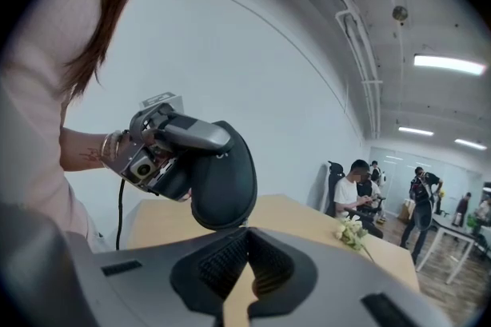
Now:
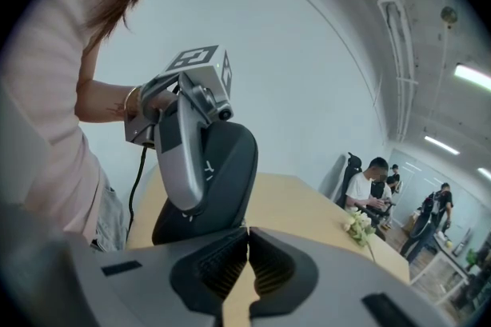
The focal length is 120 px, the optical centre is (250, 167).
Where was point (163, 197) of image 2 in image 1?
[150, 235]
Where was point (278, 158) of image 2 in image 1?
[261, 179]
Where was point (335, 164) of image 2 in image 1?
[318, 174]
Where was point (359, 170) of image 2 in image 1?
[342, 175]
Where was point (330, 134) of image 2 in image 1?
[308, 148]
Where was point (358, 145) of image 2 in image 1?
[336, 151]
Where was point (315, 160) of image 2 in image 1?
[298, 174]
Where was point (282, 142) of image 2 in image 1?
[263, 164]
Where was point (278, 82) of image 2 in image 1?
[251, 108]
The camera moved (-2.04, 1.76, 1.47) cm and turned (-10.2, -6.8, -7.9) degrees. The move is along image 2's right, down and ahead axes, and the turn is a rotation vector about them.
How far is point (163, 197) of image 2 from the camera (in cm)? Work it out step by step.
In image 1: (150, 235)
Lens distortion: too large to triangulate
Depth by eye ≈ 35.3 cm
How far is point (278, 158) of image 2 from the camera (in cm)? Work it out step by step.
In image 1: (261, 179)
Lens distortion: small
With the camera's turn undone = (261, 179) rotated by (10.2, 6.8, 7.9) degrees = (275, 160)
Disparity in x = 275 - 278 = -3 px, too small to triangulate
Depth by eye ≈ 86.9 cm
